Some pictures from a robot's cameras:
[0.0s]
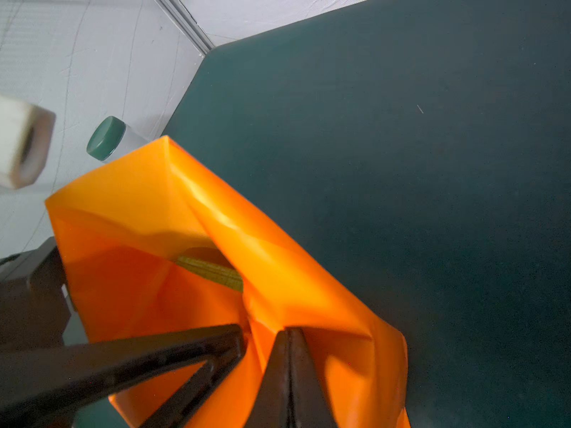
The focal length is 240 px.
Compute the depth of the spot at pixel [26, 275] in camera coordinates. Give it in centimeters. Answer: Looks like 9.8 centimeters.
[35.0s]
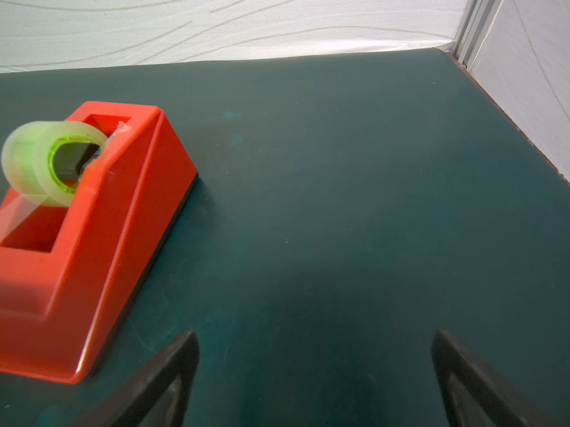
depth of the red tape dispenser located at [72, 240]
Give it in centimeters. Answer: Roughly 13.3 centimeters.
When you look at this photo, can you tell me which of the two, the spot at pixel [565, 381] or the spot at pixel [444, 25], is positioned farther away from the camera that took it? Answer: The spot at pixel [444, 25] is deeper.
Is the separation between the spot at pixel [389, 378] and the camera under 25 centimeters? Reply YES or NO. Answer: YES.
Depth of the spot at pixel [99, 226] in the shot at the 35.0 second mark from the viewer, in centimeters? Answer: Looks like 14.1 centimeters.
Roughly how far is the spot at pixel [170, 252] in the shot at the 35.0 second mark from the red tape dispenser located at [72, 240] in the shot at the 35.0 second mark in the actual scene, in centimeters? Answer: Roughly 6.0 centimeters.
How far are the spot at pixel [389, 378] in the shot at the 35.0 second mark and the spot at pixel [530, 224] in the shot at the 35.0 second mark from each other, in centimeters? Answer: Roughly 16.2 centimeters.
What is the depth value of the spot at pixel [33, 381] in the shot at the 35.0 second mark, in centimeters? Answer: Roughly 15.3 centimeters from the viewpoint.
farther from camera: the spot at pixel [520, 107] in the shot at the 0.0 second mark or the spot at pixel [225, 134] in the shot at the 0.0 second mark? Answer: I think the spot at pixel [225, 134] in the shot at the 0.0 second mark.
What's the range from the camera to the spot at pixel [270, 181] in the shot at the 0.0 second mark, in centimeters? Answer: Its depth is about 33.3 centimeters.
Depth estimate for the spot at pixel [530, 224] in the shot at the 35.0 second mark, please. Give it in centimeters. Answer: 16.8 centimeters.
